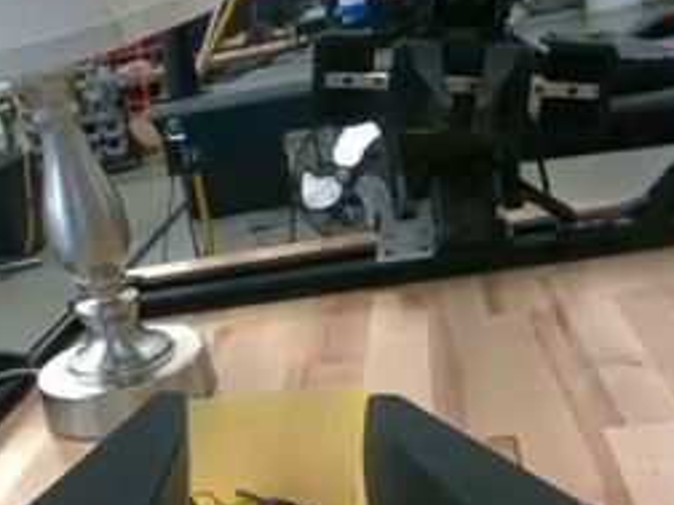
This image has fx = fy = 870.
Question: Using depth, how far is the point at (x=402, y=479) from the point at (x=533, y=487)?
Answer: 1.4 centimeters

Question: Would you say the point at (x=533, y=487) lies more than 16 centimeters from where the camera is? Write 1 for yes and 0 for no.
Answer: 0

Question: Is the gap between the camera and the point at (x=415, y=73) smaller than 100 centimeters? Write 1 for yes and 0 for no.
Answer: 1

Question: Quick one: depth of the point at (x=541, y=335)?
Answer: 45.8 centimeters

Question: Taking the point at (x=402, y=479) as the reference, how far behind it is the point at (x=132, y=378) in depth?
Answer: 35.4 centimeters

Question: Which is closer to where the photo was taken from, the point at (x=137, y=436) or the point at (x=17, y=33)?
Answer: the point at (x=137, y=436)

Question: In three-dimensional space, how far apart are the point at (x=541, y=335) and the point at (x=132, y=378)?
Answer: 21.1 centimeters

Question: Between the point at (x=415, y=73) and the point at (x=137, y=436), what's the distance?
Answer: 44.6 centimeters

